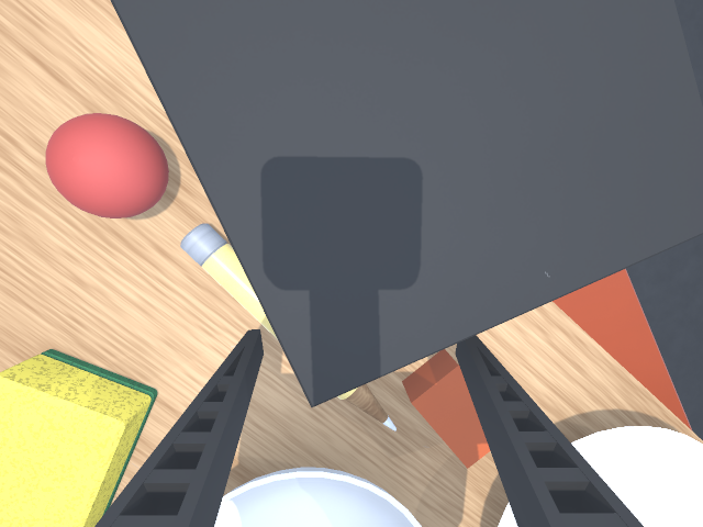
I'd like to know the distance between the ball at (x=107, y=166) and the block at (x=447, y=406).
182 millimetres
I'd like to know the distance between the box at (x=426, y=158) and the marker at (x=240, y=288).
113 millimetres
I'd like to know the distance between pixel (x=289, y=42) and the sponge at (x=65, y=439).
185 millimetres
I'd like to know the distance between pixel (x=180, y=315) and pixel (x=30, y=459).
84 millimetres
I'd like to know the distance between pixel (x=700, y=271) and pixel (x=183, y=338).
1661 millimetres
